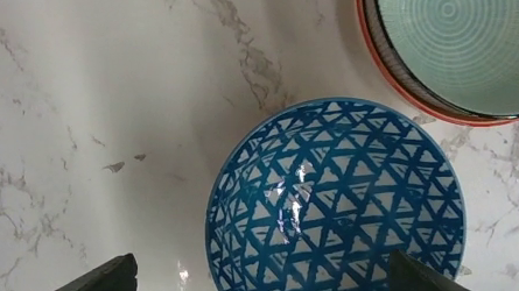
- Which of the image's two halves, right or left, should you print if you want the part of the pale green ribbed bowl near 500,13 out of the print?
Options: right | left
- left
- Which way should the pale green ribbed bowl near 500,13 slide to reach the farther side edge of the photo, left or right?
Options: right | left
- left
